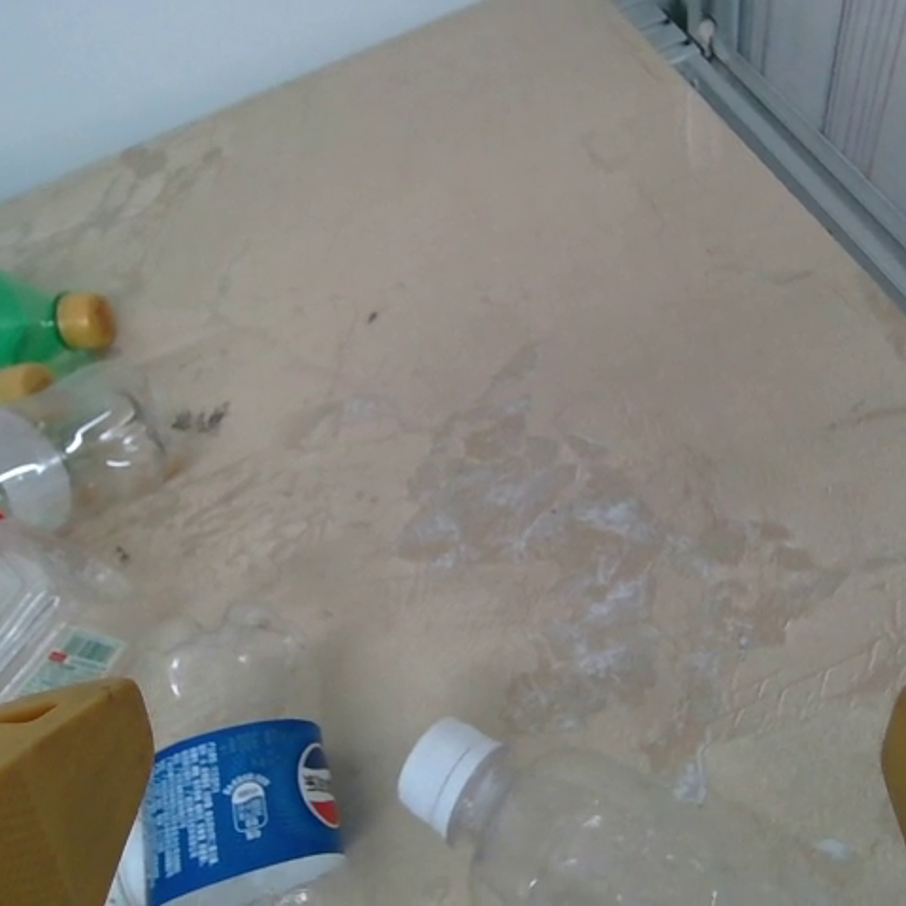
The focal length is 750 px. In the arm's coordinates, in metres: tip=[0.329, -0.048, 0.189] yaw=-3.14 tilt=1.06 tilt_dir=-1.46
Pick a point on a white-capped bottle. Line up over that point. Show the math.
White-capped bottle: pixel (459, 774)
Where the gripper would land: (615, 836)
Gap right in the image ≈ -0.043 m
Gap up in the image ≈ 0.016 m
Image right, in the arm's axes = (cos(yaw), sin(yaw)) = (cos(-3.14), sin(-3.14)) = (-1.000, -0.002)
Image up, in the arm's axes = (-sin(yaw), cos(yaw)) = (0.002, -1.000)
Move = gap right * image right + gap up * image up = -0.043 * (-1.000, -0.002) + 0.016 * (0.002, -1.000) = (0.043, -0.016) m
New position = tip + move = (0.329, -0.048) + (0.043, -0.016) = (0.372, -0.064) m
Length of the move = sqrt(0.043^2 + (-0.016)^2) = 0.046 m
Already lined up (within 0.02 m)? 0.046 >= 0.02, so no
